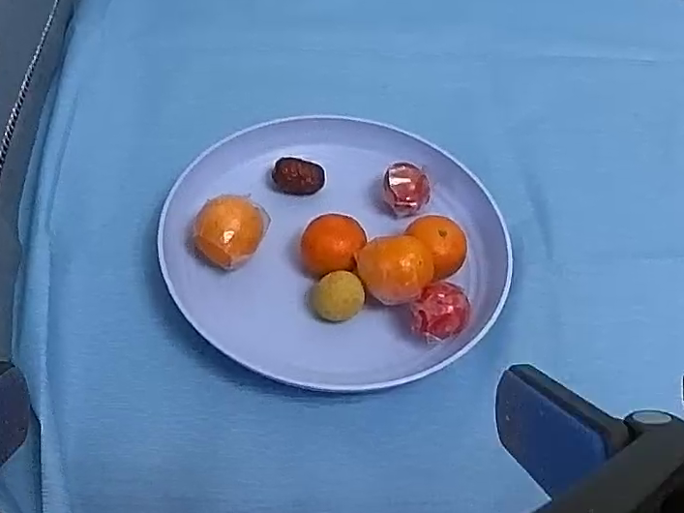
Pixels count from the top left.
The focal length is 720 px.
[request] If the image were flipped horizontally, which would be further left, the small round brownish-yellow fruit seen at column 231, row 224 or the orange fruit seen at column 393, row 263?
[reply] The orange fruit.
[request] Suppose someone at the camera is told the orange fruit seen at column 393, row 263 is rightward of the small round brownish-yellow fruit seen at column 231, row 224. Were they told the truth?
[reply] Yes.
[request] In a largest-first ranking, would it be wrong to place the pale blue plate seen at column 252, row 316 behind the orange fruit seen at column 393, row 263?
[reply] Yes.
